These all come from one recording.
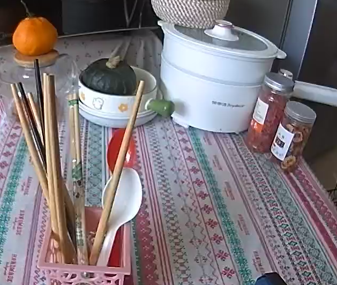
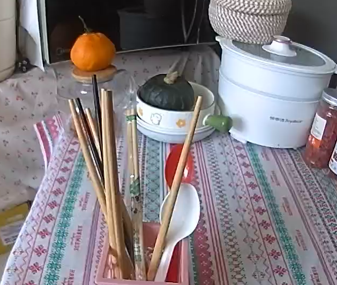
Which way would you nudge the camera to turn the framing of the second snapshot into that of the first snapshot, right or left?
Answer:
right
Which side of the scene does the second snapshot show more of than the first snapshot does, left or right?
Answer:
left
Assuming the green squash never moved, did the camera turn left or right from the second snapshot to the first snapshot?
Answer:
right
